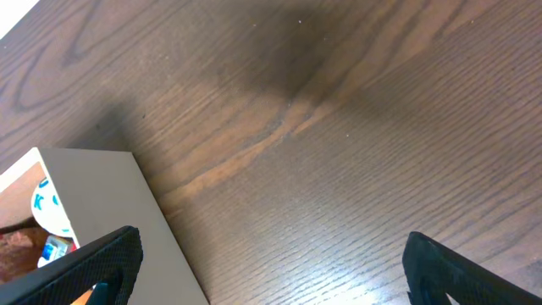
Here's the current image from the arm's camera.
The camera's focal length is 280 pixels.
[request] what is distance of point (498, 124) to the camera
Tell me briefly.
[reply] Looking through the camera, point (498, 124) is about 0.214 meters away.
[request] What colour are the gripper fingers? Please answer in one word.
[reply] Black
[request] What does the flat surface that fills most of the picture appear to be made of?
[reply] Wood or wood-effect laminate
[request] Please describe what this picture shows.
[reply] The picture shows a largely bare, wood-grained surface with an open box holding assorted items at the left edge and two gripper fingers at the lower edges.
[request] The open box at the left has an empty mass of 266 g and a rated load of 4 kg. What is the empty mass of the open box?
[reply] The empty mass of the open box is 266 g.
